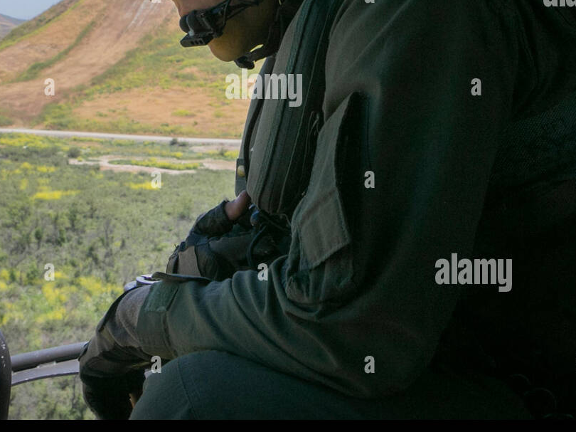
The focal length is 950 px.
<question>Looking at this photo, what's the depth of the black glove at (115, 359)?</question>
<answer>39.4 inches</answer>
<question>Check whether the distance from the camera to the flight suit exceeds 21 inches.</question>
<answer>yep</answer>
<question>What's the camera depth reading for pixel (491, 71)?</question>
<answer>30.1 inches</answer>
